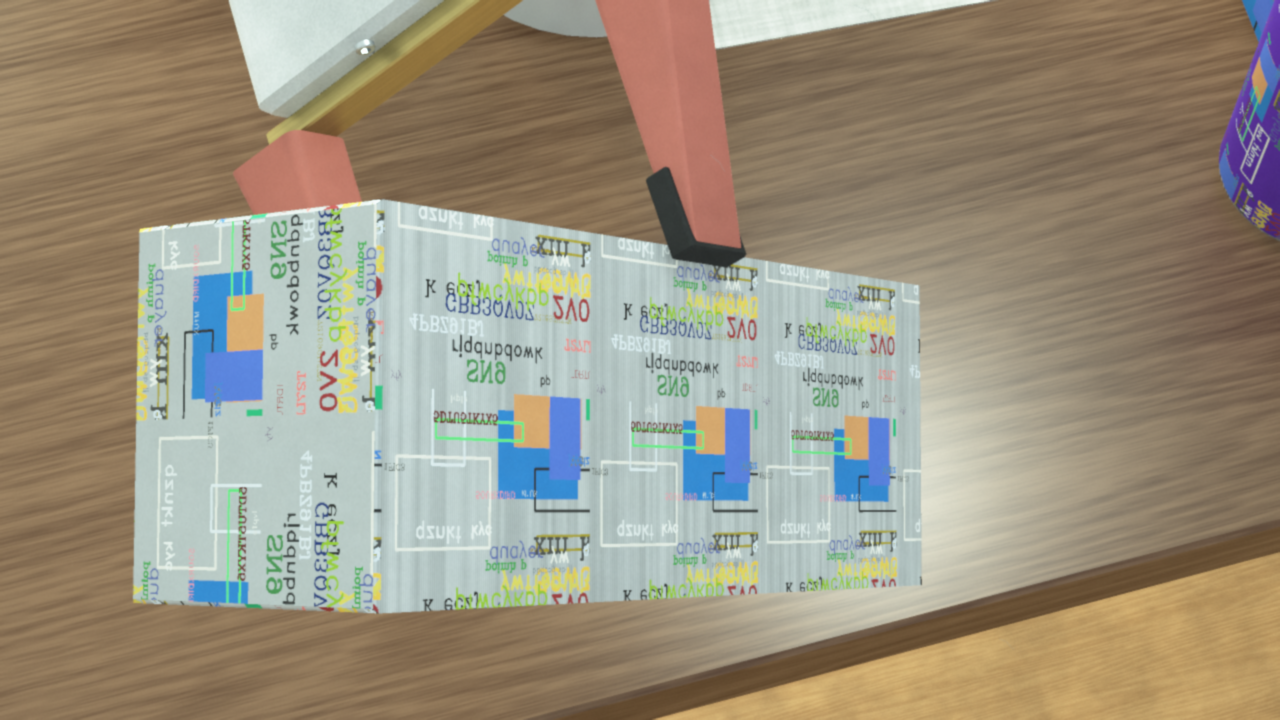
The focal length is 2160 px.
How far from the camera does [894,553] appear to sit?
53.1 cm

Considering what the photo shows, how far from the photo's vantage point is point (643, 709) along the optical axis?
74.4 centimetres

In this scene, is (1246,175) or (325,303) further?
(1246,175)

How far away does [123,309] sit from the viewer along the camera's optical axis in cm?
81.0

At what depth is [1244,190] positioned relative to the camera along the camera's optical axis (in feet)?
2.659

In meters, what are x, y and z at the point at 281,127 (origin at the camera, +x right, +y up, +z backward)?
(-0.091, 0.059, -0.545)

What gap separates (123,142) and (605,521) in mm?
467

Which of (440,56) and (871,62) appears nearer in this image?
(440,56)

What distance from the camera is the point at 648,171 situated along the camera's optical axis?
2.752 ft

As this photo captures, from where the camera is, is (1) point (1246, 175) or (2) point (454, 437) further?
(1) point (1246, 175)

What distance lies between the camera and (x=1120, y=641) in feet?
5.034

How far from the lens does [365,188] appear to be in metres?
0.837

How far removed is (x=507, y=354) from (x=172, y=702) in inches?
14.08

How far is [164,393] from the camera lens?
0.429 meters

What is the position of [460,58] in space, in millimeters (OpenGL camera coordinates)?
(-72, 121, -868)

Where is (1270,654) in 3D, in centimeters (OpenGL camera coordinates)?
(44.6, -20.8, -152.8)

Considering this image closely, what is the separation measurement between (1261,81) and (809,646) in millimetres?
259

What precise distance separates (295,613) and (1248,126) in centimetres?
38.6

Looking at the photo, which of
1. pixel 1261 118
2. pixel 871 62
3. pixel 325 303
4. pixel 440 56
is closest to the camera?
pixel 325 303

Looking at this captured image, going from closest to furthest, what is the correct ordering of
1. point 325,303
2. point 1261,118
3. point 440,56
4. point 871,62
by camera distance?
point 325,303 < point 440,56 < point 1261,118 < point 871,62

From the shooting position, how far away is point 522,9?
862 mm

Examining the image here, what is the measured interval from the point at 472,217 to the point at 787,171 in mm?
435

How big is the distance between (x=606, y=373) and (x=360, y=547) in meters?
0.075
